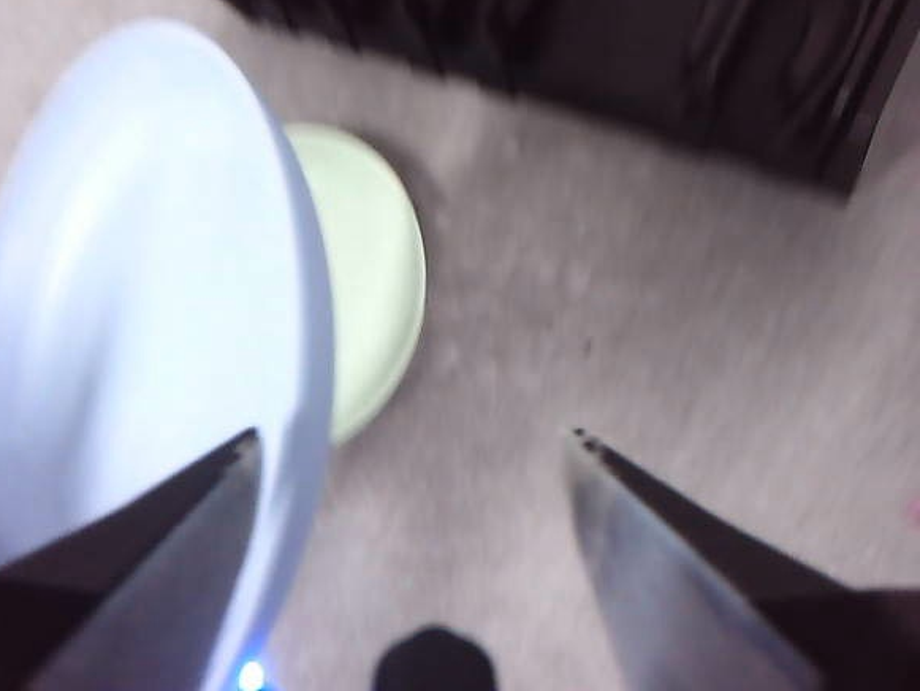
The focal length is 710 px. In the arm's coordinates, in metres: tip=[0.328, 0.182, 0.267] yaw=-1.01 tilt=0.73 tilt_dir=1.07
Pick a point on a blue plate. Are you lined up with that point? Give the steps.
Blue plate: at (129, 278)
Where the gripper would land if it went straight down: (624, 475)
Gap right in the picture: about -0.139 m
Gap up in the picture: about 0.064 m
Picture right, in the arm's axes = (cos(yaw), sin(yaw)) = (cos(-1.01), sin(-1.01)) = (0.532, -0.847)
Picture up, in the arm's axes = (-sin(yaw), cos(yaw)) = (0.847, 0.532)
Move = gap right * picture right + gap up * picture up = -0.139 * (0.532, -0.847) + 0.064 * (0.847, 0.532) = (-0.020, 0.152) m
Goal = tip + move = (0.328, 0.182) + (-0.020, 0.152) = (0.308, 0.334) m
Distance to move = sqrt((-0.020)^2 + 0.152^2) = 0.153 m
Lined up (within 0.02 m)? 0.153 >= 0.02, so no
